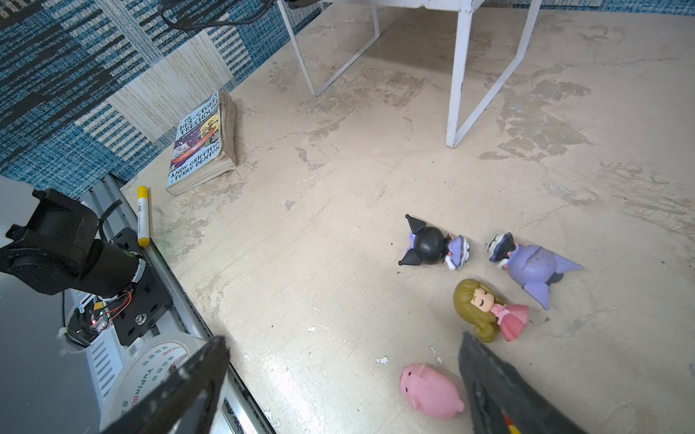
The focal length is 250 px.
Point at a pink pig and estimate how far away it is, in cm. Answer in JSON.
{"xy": [431, 391], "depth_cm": 19.5}
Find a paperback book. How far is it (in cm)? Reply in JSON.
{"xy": [199, 147], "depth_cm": 45.4}
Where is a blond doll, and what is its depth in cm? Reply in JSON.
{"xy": [485, 307], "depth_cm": 20.6}
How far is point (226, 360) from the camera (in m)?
0.097
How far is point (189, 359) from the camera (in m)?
0.079
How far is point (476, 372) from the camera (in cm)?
8.4
